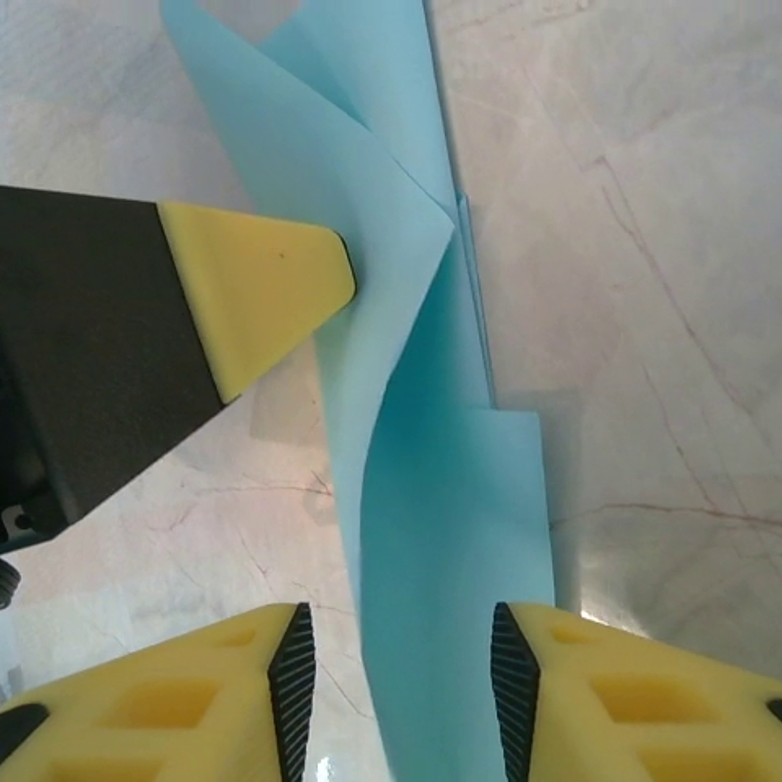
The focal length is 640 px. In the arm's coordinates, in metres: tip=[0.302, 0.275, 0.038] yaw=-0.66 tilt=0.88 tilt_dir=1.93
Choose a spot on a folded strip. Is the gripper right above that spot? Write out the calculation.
Folded strip: pixel (440, 538)
Going straight down, the gripper lands at: (515, 587)
Offset right in the image ~ -0.018 m
Offset up in the image ~ 0.005 m
Image right, in the arm's axes = (cos(yaw), sin(yaw)) = (cos(-0.66), sin(-0.66)) = (0.790, -0.613)
Image up, in the arm's axes = (-sin(yaw), cos(yaw)) = (0.613, 0.790)
Move = offset right * image right + offset up * image up = -0.018 * (0.790, -0.613) + 0.005 * (0.613, 0.790) = (-0.011, 0.015) m
Target = tip + move = (0.302, 0.275) + (-0.011, 0.015) = (0.291, 0.290) m
Length of the move = sqrt((-0.011)**2 + 0.015**2) = 0.019 m
Lined up (within 0.02 m)? 0.019 < 0.02, so yes
